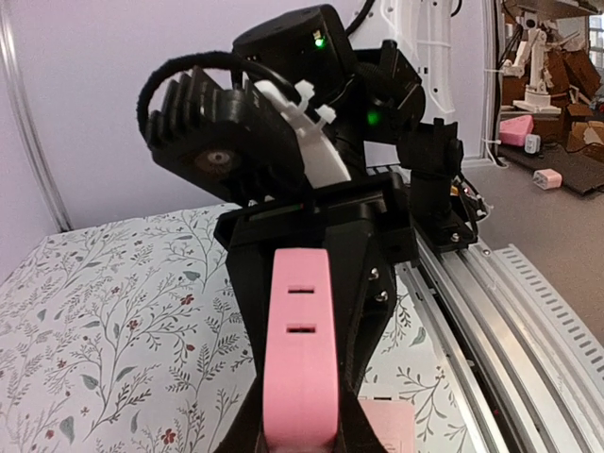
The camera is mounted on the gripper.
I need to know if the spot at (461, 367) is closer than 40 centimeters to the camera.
yes
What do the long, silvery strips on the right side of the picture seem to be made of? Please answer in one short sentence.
They seem to be made of metal.
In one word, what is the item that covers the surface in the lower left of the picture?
Tablecloth
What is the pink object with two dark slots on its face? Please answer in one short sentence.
It appears to be a rectangular block.
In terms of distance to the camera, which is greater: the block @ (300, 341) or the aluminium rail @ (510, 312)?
The aluminium rail is deeper.
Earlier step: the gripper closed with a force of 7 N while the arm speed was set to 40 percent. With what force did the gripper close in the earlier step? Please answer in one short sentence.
The gripper closed with a force of 7 N.
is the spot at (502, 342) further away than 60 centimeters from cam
no
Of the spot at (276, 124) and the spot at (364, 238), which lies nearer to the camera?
Closer: the spot at (276, 124)
